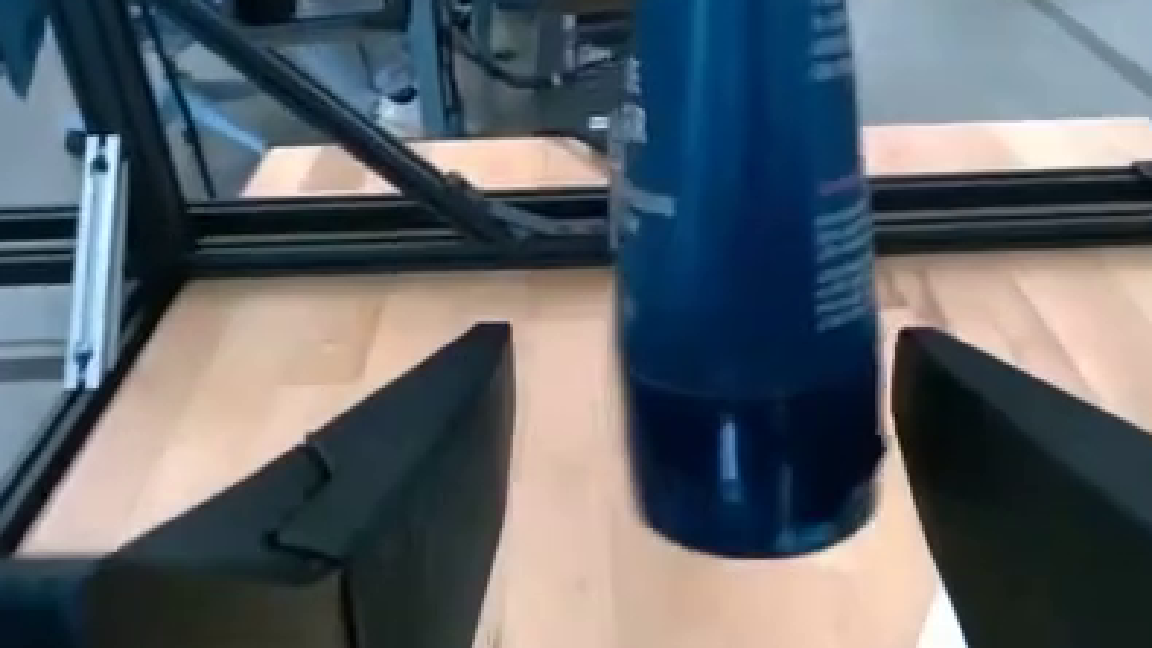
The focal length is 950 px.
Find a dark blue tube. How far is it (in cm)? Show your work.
Position in the image: (742, 188)
Opposite edges: (619, 125), (855, 118)
Size in the image = √((855 − 619)² + (125 − 118)²) = 236 px
Actual size ≈ 2.2 cm
Distance from the camera = focal length × actual size ÷ size in the image = 950 × 2.2 ÷ 236 = 8.9 cm
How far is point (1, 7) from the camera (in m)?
2.05
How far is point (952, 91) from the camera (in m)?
2.82
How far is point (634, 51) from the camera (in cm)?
9.1
